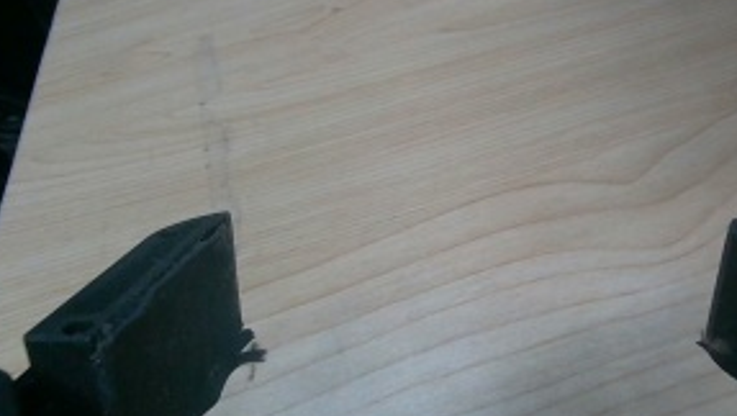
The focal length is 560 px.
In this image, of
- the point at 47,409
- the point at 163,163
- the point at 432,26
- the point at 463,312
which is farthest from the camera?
the point at 432,26

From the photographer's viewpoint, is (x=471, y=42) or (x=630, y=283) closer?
(x=630, y=283)

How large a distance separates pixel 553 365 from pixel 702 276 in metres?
0.046

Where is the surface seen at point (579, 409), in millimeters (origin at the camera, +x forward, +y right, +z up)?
(117, 46, -44)

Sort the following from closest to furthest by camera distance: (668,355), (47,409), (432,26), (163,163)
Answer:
(47,409), (668,355), (163,163), (432,26)

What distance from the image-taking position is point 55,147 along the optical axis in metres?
0.240

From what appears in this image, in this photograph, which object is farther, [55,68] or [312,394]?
[55,68]

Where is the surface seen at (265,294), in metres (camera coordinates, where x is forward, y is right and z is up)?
(0.161, -0.029, -0.025)

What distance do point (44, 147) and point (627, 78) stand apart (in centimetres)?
23.0

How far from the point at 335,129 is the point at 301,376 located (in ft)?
0.318

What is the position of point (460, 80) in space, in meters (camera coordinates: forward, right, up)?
(0.211, 0.035, 0.048)

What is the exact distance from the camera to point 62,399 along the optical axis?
6.6 centimetres

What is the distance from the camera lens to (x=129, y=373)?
0.069 meters

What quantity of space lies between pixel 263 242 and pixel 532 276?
82 mm

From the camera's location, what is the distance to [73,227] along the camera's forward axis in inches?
7.93

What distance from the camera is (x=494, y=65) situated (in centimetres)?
21.3

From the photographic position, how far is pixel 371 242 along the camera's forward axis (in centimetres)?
16.5

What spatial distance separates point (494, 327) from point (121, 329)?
3.65 inches

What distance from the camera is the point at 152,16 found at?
308mm

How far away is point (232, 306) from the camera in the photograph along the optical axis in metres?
0.096

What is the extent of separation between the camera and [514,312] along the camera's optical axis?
13.8 centimetres

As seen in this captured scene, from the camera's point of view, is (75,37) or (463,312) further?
(75,37)

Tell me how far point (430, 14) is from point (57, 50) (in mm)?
194
